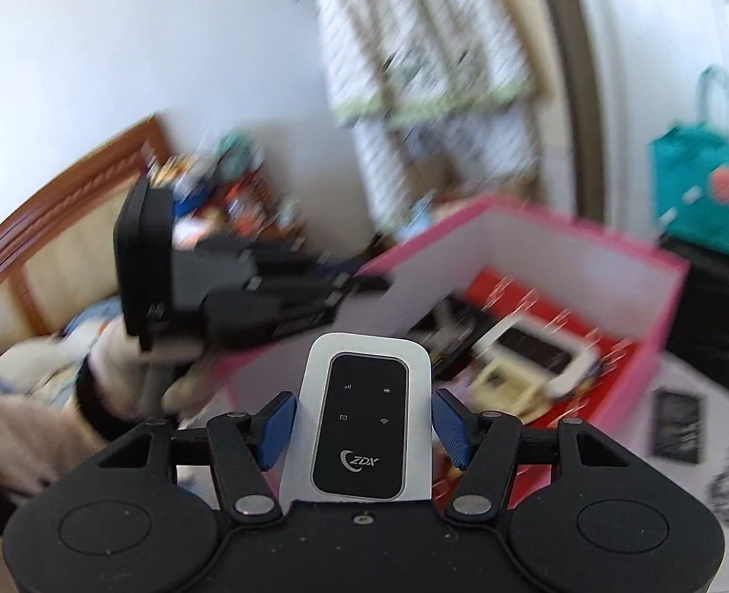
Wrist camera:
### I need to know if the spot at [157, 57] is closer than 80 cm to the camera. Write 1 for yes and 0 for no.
0

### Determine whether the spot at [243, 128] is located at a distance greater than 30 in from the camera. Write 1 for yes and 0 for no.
1

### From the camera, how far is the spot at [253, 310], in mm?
219 mm

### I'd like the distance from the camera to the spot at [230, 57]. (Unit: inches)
44.8 in

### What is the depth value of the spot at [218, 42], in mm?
1085 mm

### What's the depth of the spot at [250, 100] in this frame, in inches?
49.5 in

